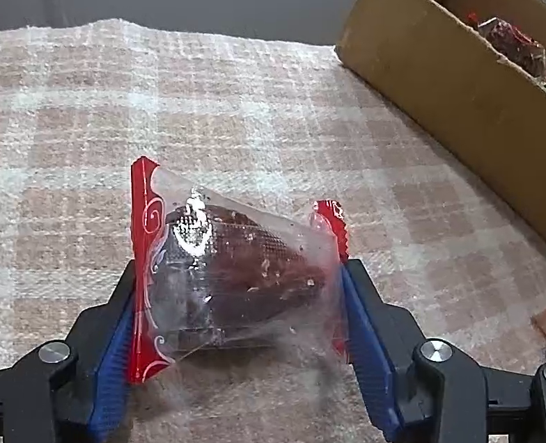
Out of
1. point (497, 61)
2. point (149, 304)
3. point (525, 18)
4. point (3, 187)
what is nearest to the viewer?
point (149, 304)

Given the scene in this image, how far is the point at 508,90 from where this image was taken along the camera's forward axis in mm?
154

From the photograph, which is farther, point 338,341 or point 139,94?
point 139,94

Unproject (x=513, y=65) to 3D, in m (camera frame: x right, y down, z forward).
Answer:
(0.099, -0.059, 0.146)

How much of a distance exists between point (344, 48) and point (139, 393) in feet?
0.609

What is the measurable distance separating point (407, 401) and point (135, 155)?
0.392 ft

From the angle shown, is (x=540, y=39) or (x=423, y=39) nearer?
(x=423, y=39)

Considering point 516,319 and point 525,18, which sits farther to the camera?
point 525,18

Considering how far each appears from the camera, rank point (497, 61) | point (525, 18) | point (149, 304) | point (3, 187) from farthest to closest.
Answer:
point (525, 18), point (497, 61), point (3, 187), point (149, 304)

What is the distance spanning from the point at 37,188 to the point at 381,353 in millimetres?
117

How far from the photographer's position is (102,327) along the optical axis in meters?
0.088

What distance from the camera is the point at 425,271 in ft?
0.523

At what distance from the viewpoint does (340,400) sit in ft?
0.408

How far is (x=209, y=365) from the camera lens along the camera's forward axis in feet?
0.391

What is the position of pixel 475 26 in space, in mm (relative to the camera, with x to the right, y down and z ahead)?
(162, -146, 283)

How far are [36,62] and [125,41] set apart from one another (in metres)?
0.043

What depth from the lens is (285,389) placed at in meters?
0.122

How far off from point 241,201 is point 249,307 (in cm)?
5.9

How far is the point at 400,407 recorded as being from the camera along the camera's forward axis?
7.4cm

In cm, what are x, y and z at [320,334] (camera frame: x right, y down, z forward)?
(1.3, 3.0, 11.0)

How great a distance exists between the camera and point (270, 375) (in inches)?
4.84

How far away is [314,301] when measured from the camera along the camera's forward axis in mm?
108
